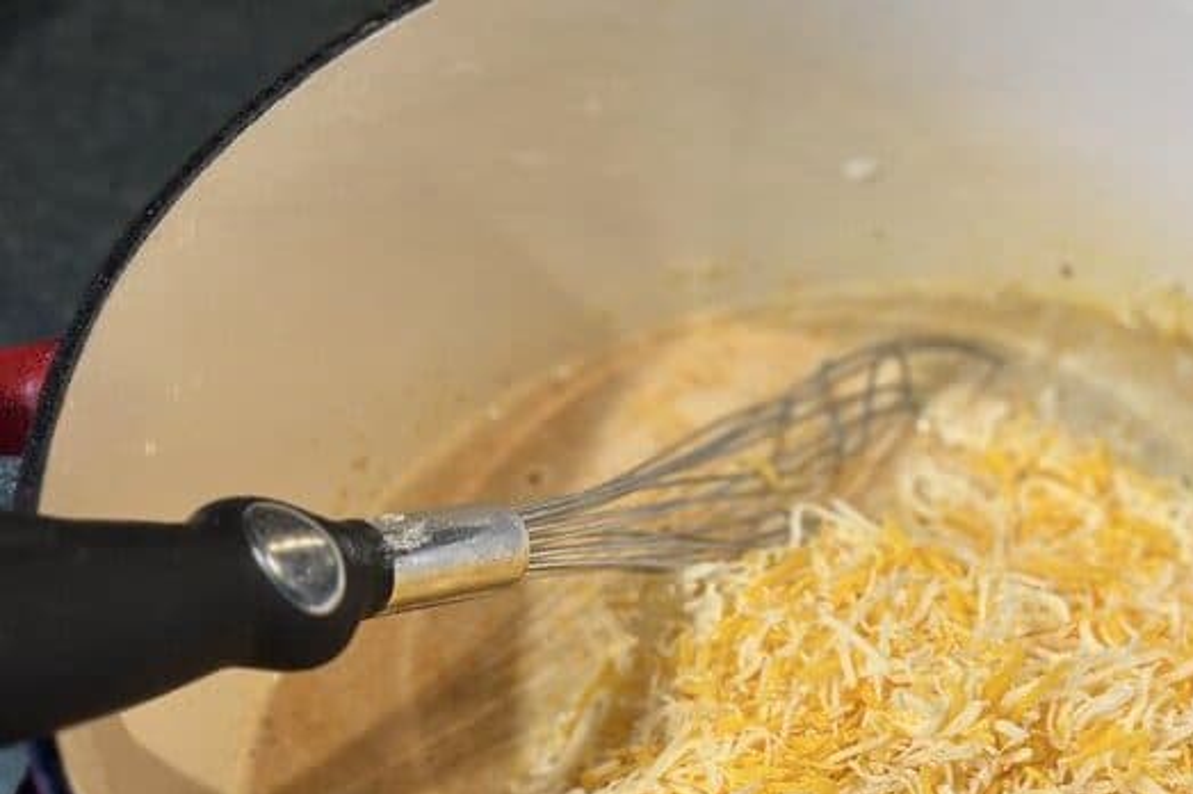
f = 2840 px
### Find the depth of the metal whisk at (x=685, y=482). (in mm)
493

